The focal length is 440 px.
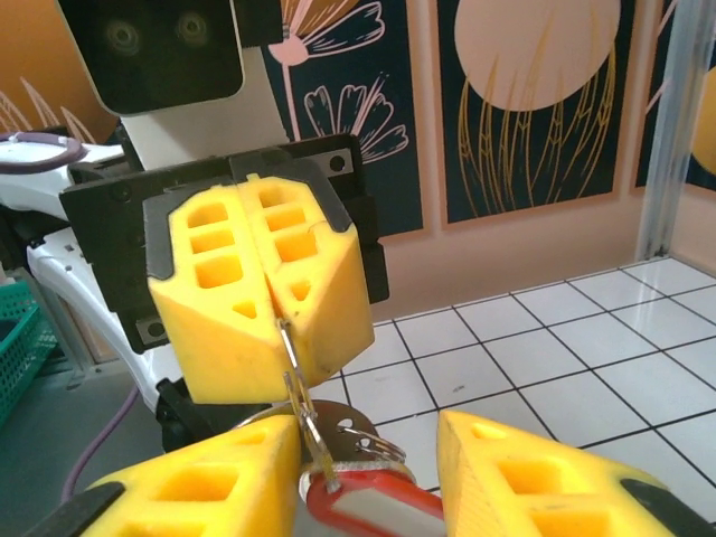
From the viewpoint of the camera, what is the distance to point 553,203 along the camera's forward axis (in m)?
0.765

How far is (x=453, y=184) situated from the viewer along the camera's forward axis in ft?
2.350

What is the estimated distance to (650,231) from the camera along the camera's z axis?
81.5 cm

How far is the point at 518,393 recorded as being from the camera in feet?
1.741

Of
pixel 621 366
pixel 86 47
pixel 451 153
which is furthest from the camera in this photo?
pixel 451 153

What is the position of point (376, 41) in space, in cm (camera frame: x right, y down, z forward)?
(2.6, -31.8, 60.5)

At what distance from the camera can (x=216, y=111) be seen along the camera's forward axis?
152 mm

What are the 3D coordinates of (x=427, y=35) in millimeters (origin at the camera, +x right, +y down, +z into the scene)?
(98, -333, 615)

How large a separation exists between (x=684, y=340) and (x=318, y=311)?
65.2cm

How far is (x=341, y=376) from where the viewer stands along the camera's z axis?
60.3 cm

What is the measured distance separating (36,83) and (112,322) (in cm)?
36.7

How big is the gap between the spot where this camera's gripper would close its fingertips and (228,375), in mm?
33

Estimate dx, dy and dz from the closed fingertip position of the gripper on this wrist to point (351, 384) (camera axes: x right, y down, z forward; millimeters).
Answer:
(-10, 113, 493)

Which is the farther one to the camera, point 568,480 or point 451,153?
point 451,153

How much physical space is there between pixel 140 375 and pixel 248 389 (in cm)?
34.9

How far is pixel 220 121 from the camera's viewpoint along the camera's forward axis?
154 millimetres

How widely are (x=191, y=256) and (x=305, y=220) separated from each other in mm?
29

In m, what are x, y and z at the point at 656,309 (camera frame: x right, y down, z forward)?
(0.434, 0.053, 0.637)

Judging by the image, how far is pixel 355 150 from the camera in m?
0.168

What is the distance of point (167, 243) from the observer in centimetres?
10.8

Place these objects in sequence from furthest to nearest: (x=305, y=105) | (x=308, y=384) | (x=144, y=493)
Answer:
(x=305, y=105)
(x=308, y=384)
(x=144, y=493)

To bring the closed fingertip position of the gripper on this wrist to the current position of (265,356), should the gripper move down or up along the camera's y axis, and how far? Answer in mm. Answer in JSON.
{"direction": "up", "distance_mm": 18}

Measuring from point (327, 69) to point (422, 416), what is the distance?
472 mm

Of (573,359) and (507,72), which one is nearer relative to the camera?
(573,359)

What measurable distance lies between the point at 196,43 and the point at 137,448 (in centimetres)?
54.1

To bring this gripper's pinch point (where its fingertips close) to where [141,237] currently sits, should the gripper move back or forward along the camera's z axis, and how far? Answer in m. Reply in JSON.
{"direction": "forward", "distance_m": 0.050}
